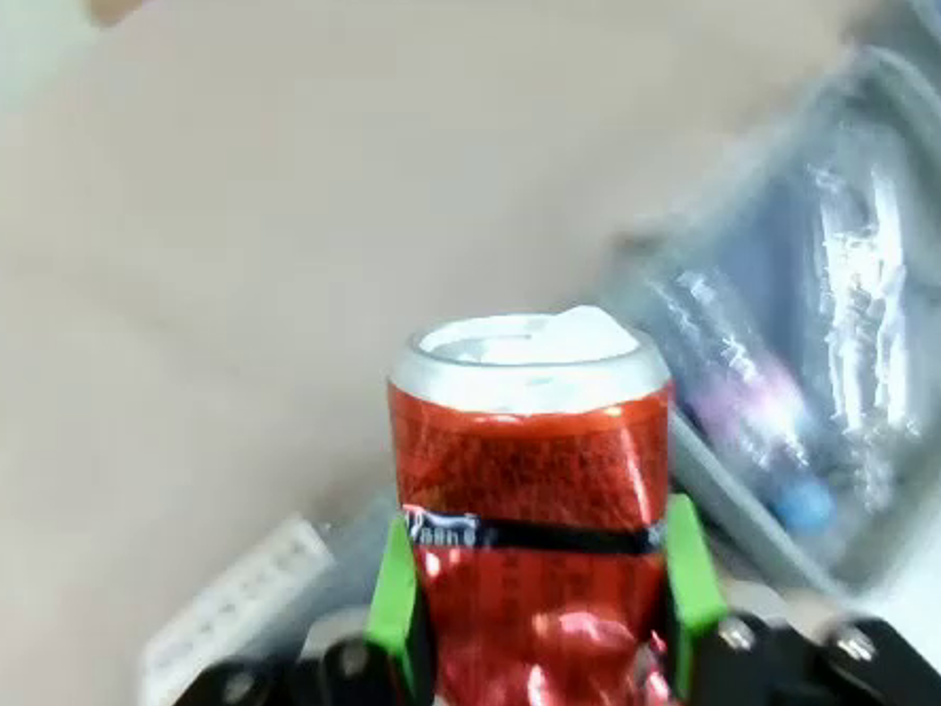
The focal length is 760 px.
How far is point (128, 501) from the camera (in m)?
0.369
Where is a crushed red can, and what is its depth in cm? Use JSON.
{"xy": [530, 420], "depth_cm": 11.6}
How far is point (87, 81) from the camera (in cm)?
40.3
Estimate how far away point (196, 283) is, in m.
0.395
